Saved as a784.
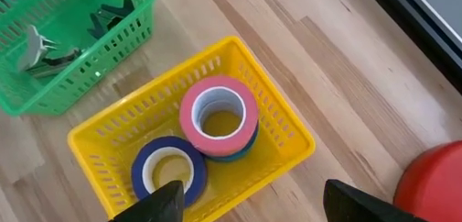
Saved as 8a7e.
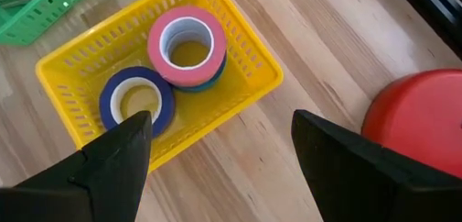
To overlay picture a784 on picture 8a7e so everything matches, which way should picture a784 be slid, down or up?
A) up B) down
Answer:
A)
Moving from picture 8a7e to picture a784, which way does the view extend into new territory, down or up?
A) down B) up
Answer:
B)
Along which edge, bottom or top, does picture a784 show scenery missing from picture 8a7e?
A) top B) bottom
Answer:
A)
